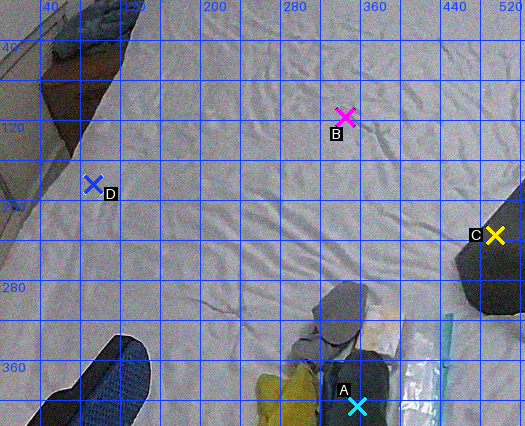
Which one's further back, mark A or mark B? Mark B.
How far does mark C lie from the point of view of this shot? 53.9 centimeters.
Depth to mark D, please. 88.5 centimeters.
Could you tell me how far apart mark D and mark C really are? 71.6 centimeters.
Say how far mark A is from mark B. 61.7 centimeters.
